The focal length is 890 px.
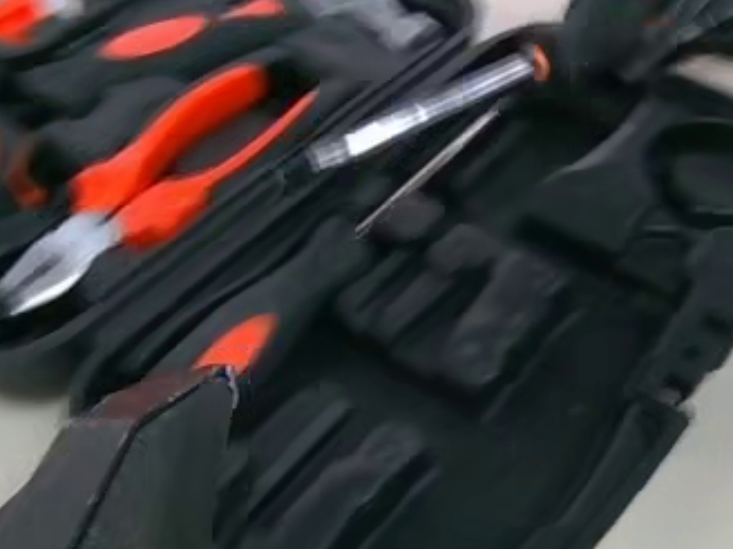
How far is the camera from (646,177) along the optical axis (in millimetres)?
300

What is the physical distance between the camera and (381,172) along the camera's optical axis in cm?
30.3

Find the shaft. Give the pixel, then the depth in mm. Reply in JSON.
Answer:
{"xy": [416, 123], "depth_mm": 312}

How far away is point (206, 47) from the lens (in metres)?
0.346

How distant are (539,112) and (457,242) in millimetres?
83

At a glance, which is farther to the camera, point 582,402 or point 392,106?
point 392,106

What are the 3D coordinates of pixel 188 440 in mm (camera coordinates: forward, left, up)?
(90, 17, -17)

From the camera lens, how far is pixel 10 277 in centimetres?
27.5

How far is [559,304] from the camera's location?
266 mm

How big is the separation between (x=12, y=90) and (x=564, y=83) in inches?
7.92

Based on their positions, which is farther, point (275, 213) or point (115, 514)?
point (275, 213)

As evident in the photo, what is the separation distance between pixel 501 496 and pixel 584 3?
0.185 metres

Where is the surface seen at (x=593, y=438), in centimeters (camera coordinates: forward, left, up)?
(23.6, -6.3, -4.5)

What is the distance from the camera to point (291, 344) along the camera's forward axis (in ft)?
0.845

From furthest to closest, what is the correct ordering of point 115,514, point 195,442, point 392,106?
point 392,106 → point 195,442 → point 115,514

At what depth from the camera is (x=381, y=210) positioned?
290 mm

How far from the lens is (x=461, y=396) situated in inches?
9.73

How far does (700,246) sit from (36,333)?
20.6 centimetres
